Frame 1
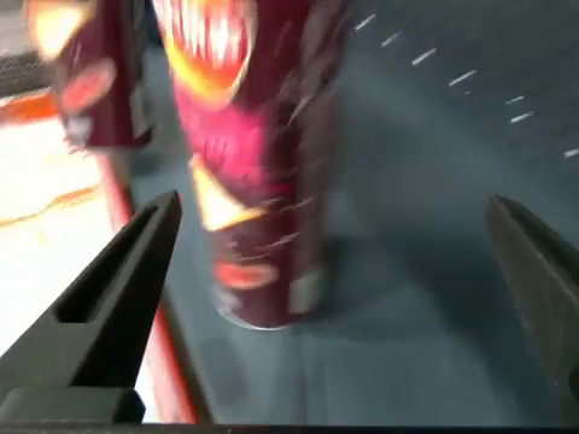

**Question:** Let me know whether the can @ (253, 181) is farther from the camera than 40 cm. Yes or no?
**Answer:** No.

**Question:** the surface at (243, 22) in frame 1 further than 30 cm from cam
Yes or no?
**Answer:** No.

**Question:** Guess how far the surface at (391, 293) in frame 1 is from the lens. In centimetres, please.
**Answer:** About 26.5 cm.

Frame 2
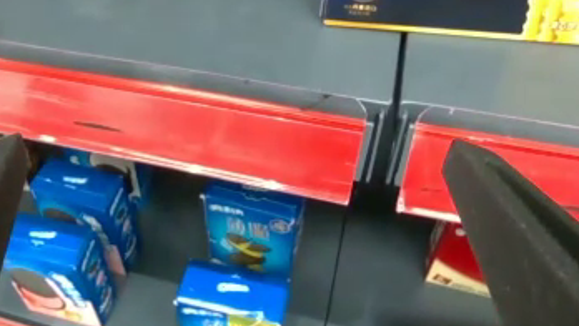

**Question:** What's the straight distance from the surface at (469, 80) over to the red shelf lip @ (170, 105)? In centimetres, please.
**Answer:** About 13.7 cm.

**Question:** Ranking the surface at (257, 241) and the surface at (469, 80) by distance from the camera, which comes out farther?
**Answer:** The surface at (257, 241).

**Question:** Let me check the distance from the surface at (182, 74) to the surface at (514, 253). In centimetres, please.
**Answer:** About 19.2 cm.

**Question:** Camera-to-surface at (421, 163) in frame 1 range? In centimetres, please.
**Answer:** About 34.9 cm.

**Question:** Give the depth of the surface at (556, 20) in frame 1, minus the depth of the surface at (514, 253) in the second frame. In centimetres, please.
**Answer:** 18.8 cm.

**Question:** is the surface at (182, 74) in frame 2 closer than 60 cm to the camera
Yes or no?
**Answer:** Yes.

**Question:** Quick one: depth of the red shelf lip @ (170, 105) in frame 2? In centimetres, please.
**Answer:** About 25.9 cm.

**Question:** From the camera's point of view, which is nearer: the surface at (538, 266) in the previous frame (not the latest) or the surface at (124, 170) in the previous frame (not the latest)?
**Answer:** The surface at (538, 266) in the previous frame (not the latest).

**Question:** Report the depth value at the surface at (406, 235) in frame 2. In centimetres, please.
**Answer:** About 68.0 cm.

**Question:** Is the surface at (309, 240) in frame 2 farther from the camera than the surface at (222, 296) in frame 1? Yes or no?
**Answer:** Yes.

